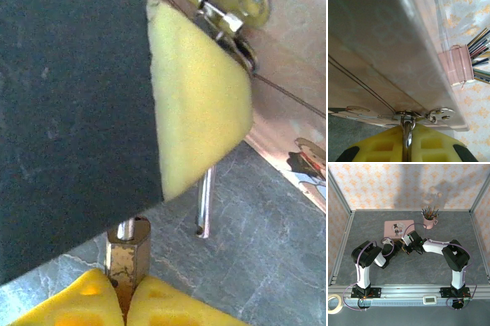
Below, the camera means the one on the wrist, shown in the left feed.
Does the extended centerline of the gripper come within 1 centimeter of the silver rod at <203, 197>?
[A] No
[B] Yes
A
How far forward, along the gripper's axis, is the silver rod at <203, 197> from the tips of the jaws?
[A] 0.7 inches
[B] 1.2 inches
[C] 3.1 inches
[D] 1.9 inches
A
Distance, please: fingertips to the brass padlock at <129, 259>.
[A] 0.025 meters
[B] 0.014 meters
B
